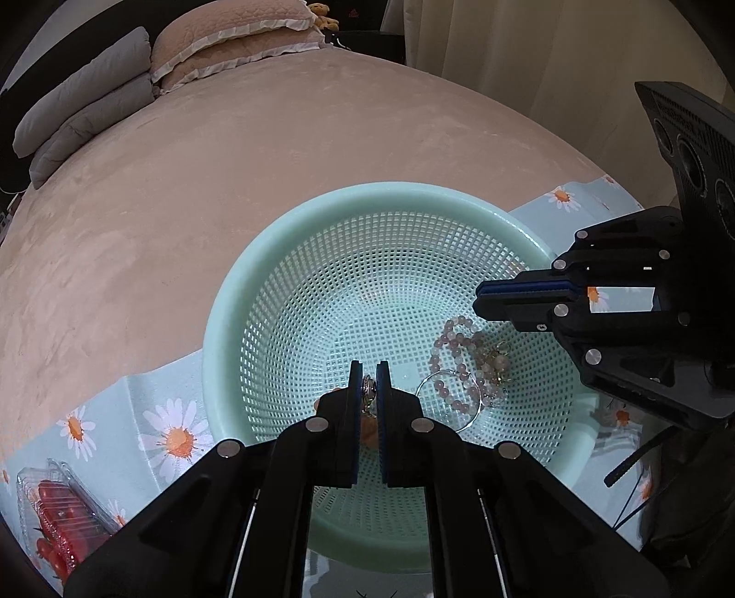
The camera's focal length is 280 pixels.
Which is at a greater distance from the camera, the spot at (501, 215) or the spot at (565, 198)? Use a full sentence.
Of the spot at (501, 215) and the spot at (565, 198), the one with the larger depth is the spot at (565, 198).
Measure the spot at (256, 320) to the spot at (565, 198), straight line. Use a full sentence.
Taking depth into account, the spot at (256, 320) and the spot at (565, 198) are 38.5 centimetres apart.
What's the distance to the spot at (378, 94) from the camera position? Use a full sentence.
The photo places the spot at (378, 94) at a depth of 43.7 centimetres.
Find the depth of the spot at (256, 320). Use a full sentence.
The depth of the spot at (256, 320) is 14.1 centimetres.
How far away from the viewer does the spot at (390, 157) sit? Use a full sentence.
The spot at (390, 157) sits 31.2 centimetres from the camera.
